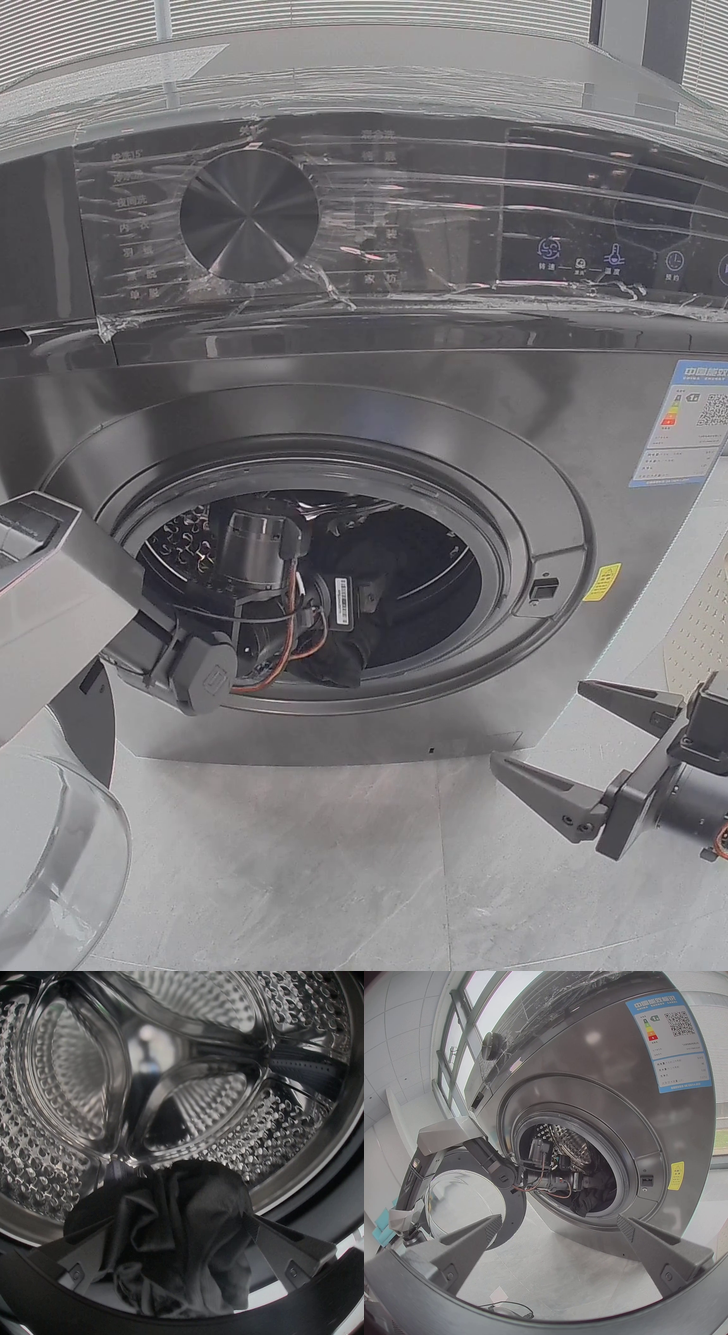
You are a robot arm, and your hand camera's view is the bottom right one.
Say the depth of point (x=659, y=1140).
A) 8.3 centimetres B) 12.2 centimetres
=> B
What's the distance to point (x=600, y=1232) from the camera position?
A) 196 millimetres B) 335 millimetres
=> B
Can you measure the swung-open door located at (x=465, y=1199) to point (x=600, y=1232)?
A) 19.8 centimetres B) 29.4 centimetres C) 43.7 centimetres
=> C
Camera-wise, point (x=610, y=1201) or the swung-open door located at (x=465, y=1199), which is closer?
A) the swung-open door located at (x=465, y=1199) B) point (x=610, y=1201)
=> B
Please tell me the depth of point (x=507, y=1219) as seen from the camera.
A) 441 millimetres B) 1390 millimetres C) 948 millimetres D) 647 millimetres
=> A
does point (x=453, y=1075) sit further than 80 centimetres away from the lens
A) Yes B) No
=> A
